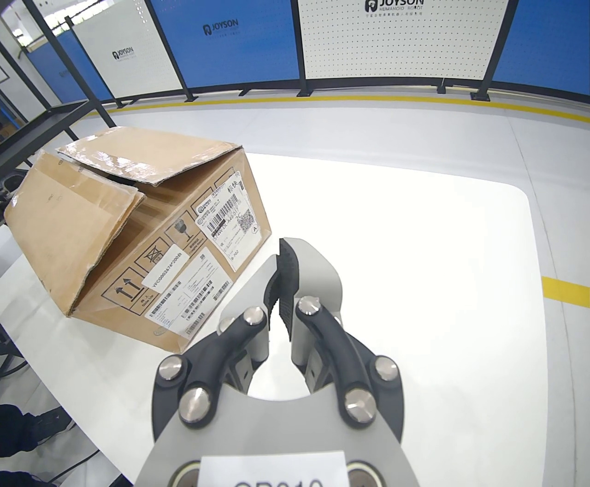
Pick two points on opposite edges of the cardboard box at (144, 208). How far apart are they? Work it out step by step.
Real size ≈ 23.0 cm
Edge pixels: (66, 314), (197, 138)
Apparent size = √((197 - 66)² + (314 - 138)²) = 219 px
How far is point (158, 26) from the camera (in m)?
2.10
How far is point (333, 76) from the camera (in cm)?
199.0
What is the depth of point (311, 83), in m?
2.11
